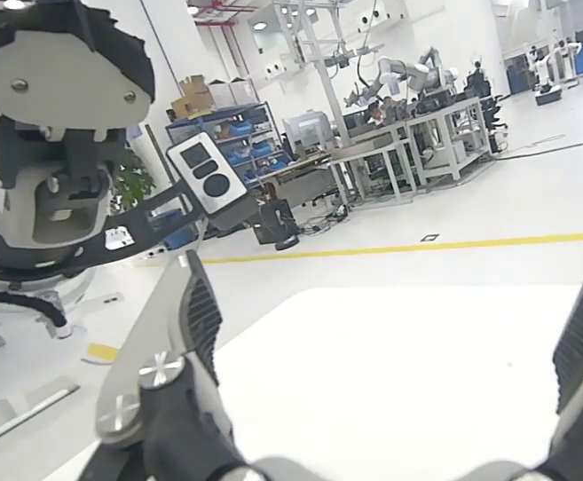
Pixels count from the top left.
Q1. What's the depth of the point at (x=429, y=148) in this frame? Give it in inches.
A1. It's 156.1 in away.

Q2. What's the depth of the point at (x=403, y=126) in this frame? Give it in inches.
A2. It's 152.8 in away.

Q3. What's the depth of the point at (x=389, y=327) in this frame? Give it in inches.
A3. It's 23.5 in away.

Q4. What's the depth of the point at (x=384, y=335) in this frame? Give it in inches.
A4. It's 23.1 in away.

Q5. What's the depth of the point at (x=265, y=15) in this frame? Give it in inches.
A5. It's 266.9 in away.

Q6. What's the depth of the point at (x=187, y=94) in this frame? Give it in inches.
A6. It's 198.4 in away.

